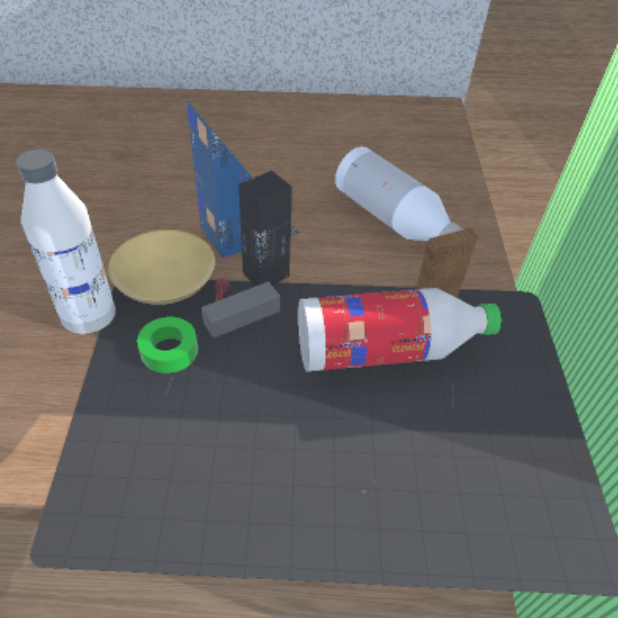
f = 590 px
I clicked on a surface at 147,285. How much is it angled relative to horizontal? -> 2 deg
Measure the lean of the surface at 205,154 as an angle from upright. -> 0 deg
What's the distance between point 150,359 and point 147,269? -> 14 cm
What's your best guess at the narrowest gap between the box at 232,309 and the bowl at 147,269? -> 2 cm
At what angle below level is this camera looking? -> 46 deg
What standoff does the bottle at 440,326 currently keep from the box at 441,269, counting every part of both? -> 2 cm
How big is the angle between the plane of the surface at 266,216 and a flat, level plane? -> 90 deg
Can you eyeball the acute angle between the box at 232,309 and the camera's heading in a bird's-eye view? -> 56 deg
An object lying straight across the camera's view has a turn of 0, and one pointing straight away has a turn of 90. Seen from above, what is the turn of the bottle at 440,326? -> 9 deg
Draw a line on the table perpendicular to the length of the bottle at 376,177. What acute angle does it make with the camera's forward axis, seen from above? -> 51 deg
